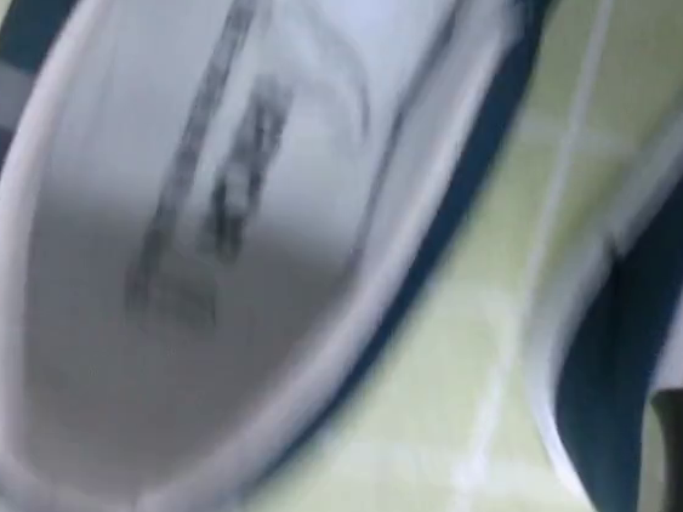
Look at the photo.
### camera to pixel [39, 417] distance pls
Measure in inches.
Approximately 6.4 inches.

### distance from camera to pixel [597, 151]? Measure in inches.
Approximately 8.7 inches.

### Pixel [201, 462] is how far from the camera? Measure in inches.
Approximately 6.5 inches.

### Please tell me the depth of pixel [467, 313] as seen from the camera. Measure in inches.
Approximately 9.1 inches.

### Judging from the image, how far is pixel [530, 193] from pixel [597, 151]? Measure in inches.
Approximately 0.6 inches.

